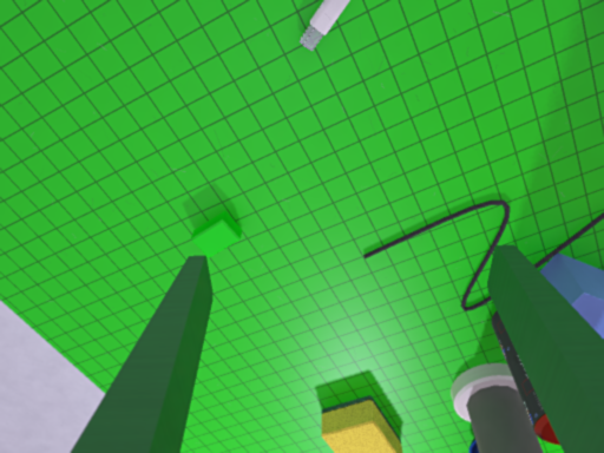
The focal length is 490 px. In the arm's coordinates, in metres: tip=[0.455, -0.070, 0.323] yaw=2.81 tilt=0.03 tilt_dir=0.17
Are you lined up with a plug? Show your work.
Plug: pixel (322, 21)
Where the gripper would land: (329, 34)
Error right in the image ≈ -0.005 m
Error up in the image ≈ 0.012 m
Image right, in the arm's axes = (cos(yaw), sin(yaw)) = (cos(2.81), sin(2.81)) = (-0.946, 0.326)
Image up, in the arm's axes = (-sin(yaw), cos(yaw)) = (-0.326, -0.946)
Move = error right · image right + error up · image up = -0.005 · (-0.946, 0.326) + 0.012 · (-0.326, -0.946) = (0.001, -0.013) m
Goal = tip + move = (0.455, -0.070) + (0.001, -0.013) = (0.456, -0.083) m
Distance to move = √(0.001² + (-0.013)²) = 0.013 m
Lined up (within 0.02 m)? 0.013 < 0.02, so yes
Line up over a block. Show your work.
Block: pixel (216, 234)
Where the gripper would land: (329, 34)
Error right in the image ≈ -0.106 m
Error up in the image ≈ -0.166 m
Image right, in the arm's axes = (cos(yaw), sin(yaw)) = (cos(2.81), sin(2.81)) = (-0.946, 0.326)
Image up, in the arm's axes = (-sin(yaw), cos(yaw)) = (-0.326, -0.946)
Move = error right · image right + error up · image up = -0.106 · (-0.946, 0.326) + (-0.166) · (-0.326, -0.946) = (0.154, 0.122) m
Goal = tip + move = (0.455, -0.070) + (0.154, 0.122) = (0.609, 0.052) m
Distance to move = √(0.154² + 0.122²) = 0.196 m
Lined up to begin with (within 0.02 m)? 0.196 ≥ 0.02, so no
